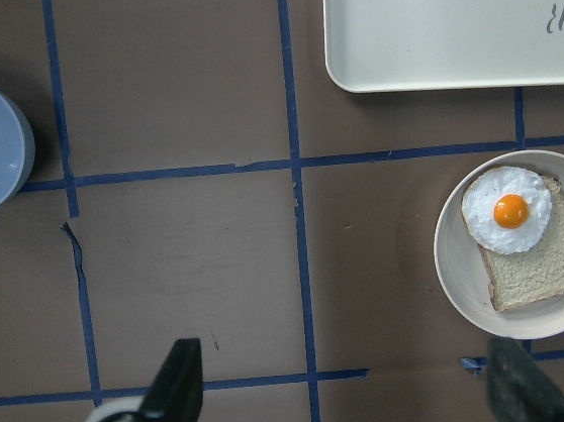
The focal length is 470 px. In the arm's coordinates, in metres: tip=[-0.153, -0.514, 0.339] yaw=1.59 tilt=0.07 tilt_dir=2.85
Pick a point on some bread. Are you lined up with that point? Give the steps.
Bread: at (556, 267)
Going straight down, the gripper lands at: (311, 220)
Offset right in the picture ≈ 0.255 m
Offset up in the picture ≈ -0.051 m
Picture right, in the arm's axes = (cos(yaw), sin(yaw)) = (cos(1.59), sin(1.59)) = (-0.019, 1.000)
Picture up, in the arm's axes = (-sin(yaw), cos(yaw)) = (-1.000, -0.019)
Move = offset right * picture right + offset up * picture up = 0.255 * (-0.019, 1.000) + (-0.051) * (-1.000, -0.019) = (0.046, 0.256) m
New position = tip + move = (-0.153, -0.514) + (0.046, 0.256) = (-0.107, -0.258) m
Length of the move = sqrt(0.046^2 + 0.256^2) = 0.260 m
Lined up (within 0.02 m)? 0.260 >= 0.02, so no
